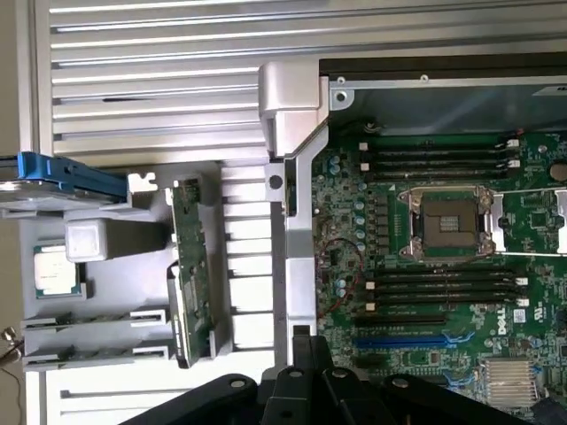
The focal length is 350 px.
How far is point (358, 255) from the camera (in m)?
0.354
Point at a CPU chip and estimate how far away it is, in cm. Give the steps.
Pixel: (58, 270)
Endpoints: (55, 245), (58, 296)
Span in pixels = √((58 - 55)² + (296 - 245)²) = 51 px
Physical span ≈ 5.3 cm
Distance = focal length × physical span / span in pixels = 350 × 5.3 / 51 = 36.4 cm
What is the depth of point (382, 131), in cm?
35.0
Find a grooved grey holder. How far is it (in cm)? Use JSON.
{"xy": [92, 321], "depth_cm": 35.7}
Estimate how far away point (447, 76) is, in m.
0.207
